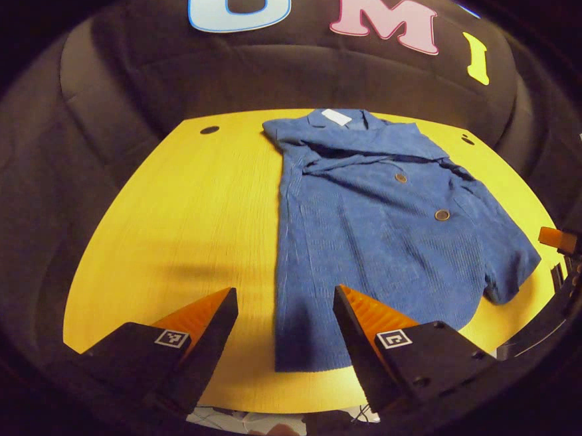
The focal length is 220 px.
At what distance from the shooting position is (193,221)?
265 mm

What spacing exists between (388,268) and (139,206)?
0.379 m

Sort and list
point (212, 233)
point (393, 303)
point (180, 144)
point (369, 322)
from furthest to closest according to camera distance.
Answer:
1. point (180, 144)
2. point (212, 233)
3. point (393, 303)
4. point (369, 322)

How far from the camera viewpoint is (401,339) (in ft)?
0.213

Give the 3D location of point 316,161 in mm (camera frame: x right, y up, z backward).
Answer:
(42, 104, -332)

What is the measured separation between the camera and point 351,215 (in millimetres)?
264

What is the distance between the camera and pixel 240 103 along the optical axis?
540 millimetres

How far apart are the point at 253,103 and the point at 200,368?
26.46 inches

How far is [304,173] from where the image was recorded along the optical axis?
0.325 m

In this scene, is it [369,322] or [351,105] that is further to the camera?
[351,105]

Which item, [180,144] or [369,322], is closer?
[369,322]

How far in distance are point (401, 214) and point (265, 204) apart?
7.25 inches

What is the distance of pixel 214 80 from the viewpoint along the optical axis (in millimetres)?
465

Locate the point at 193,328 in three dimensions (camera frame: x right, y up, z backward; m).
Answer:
(-0.046, -0.059, -0.080)

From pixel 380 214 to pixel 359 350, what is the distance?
0.708 feet

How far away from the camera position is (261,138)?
42.1 cm

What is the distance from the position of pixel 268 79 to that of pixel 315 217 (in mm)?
504

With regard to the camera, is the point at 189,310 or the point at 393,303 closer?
the point at 189,310

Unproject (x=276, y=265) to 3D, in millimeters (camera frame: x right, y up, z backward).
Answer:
(-15, -57, -221)

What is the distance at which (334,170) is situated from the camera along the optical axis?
31.7cm

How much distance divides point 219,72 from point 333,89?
1.097ft

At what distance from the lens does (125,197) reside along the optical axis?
0.312 m

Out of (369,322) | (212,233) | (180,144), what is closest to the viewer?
(369,322)
